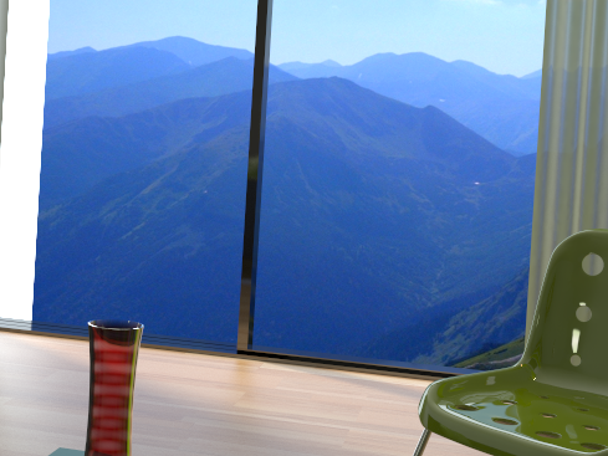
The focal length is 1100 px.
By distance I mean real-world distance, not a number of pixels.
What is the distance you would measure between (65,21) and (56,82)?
1.91 feet

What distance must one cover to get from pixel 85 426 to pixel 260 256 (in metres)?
7.39

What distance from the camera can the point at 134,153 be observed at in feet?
34.4

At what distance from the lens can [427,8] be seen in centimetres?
1039

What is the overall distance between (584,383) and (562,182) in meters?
1.82

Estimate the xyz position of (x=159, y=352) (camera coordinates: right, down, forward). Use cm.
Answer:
(-59, 50, 449)

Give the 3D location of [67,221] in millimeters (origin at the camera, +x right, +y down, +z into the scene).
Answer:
(-2243, -52, 10354)

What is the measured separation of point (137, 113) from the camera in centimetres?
1046

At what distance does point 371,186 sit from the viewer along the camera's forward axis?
10591 mm

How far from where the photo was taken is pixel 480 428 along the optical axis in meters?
2.09

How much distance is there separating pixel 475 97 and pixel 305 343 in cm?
283

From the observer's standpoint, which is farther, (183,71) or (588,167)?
(183,71)

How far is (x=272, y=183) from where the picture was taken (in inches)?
419

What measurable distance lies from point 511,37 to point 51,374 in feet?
23.9

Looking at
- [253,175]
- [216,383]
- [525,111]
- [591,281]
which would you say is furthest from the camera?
[525,111]

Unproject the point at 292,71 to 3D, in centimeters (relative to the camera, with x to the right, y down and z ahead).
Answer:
(-11, -150, 1055)

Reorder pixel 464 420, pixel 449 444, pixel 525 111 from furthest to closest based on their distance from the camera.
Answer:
pixel 525 111, pixel 449 444, pixel 464 420

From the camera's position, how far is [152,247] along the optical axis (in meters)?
10.6

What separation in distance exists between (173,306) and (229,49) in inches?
100

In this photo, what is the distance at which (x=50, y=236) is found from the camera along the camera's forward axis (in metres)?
10.3

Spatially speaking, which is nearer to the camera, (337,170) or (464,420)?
(464,420)

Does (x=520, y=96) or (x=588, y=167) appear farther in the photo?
(x=520, y=96)

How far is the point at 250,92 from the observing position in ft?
34.7
